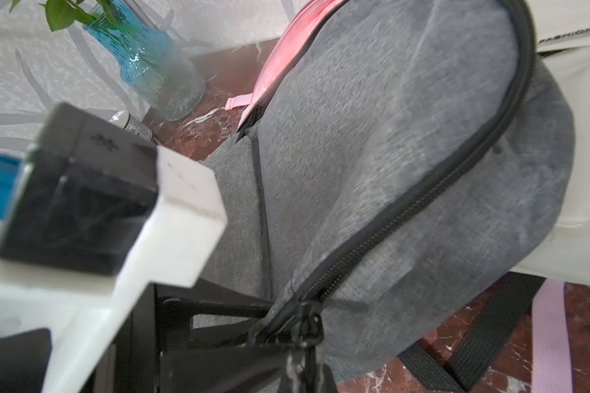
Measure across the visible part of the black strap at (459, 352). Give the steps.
Real size ≈ 11.3 cm
Edges: (420, 382), (532, 299)
Size in pixels = √((532 - 420)² + (382 - 299)²) = 139 px
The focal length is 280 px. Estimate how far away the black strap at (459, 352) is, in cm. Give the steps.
Distance from the camera = focal length × real size / size in pixels = 280 × 11.3 / 139 = 22.8 cm
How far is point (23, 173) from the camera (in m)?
0.053
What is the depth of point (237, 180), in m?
0.283
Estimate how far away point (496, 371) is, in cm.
22.7
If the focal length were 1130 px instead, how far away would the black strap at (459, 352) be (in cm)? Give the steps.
Distance from the camera = focal length × real size / size in pixels = 1130 × 11.3 / 139 = 91.9 cm
